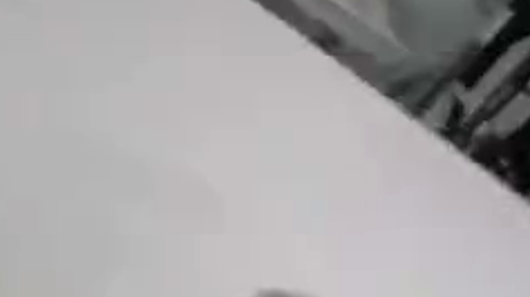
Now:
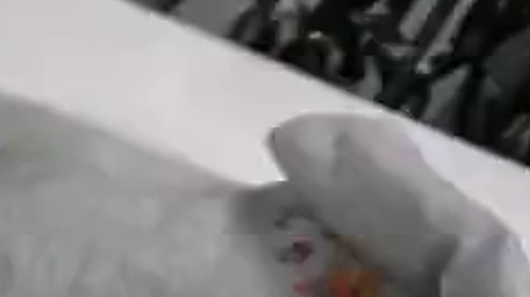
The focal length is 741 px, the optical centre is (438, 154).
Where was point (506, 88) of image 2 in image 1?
out of view
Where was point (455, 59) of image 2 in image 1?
out of view
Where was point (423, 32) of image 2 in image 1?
out of view
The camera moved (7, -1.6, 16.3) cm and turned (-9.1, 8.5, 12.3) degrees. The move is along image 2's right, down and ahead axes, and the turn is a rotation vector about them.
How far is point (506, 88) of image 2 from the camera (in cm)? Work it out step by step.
In image 1: out of view, so can't triangulate
Depth by eye ≈ 147.9 cm
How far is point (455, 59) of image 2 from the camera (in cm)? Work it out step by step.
In image 1: out of view, so can't triangulate
Depth by eye ≈ 138.5 cm
